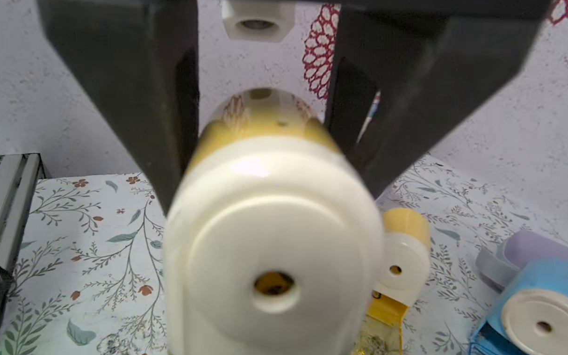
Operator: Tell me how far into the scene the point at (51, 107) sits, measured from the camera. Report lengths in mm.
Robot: Roughly 399 mm.
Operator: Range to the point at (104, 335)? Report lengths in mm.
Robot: Roughly 215 mm.
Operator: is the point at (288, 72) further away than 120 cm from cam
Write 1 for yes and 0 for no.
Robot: 0
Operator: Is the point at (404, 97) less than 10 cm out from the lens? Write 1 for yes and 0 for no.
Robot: 1
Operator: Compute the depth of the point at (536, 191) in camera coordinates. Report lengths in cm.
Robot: Roughly 59.0 cm.
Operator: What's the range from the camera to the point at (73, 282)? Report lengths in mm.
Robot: Roughly 247 mm.
